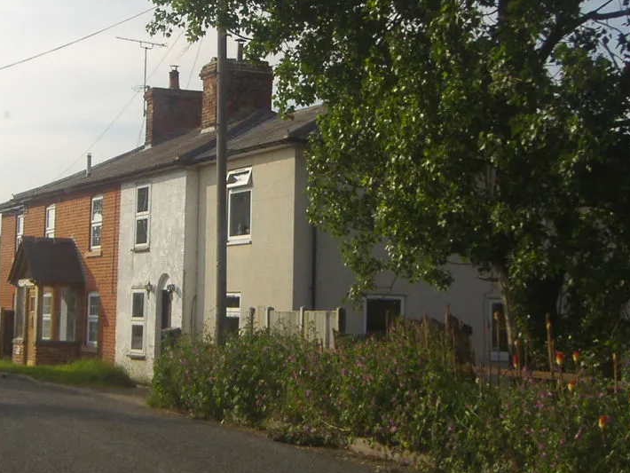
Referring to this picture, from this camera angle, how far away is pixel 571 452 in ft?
38.2

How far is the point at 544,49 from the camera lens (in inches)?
522

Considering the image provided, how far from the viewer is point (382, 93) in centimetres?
1459

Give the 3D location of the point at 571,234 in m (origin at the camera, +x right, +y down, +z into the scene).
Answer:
(2.71, -0.03, 13.81)

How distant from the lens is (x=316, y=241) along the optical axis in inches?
1027

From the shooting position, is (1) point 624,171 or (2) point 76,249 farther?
(2) point 76,249

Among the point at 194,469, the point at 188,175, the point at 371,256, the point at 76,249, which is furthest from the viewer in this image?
the point at 76,249

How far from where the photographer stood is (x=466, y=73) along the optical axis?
13.2m

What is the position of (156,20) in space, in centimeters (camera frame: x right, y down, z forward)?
(-220, -300, 1745)

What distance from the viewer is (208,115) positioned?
3296 centimetres

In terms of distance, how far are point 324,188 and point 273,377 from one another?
3835mm

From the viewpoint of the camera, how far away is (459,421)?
13.8m

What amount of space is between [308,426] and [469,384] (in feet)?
11.5

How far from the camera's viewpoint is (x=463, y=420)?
13.7 m

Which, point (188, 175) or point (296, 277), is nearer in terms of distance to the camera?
point (296, 277)

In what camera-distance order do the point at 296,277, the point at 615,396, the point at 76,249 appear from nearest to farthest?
the point at 615,396, the point at 296,277, the point at 76,249

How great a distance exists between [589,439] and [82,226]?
2742cm

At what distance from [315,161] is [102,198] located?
2030 cm

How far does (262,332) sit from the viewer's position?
801 inches

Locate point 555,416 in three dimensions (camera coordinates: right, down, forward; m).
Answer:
(2.18, 1.63, 12.04)

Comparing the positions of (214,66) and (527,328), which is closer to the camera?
(527,328)

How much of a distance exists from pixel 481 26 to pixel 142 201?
2055 cm

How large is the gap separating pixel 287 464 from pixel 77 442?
113 inches
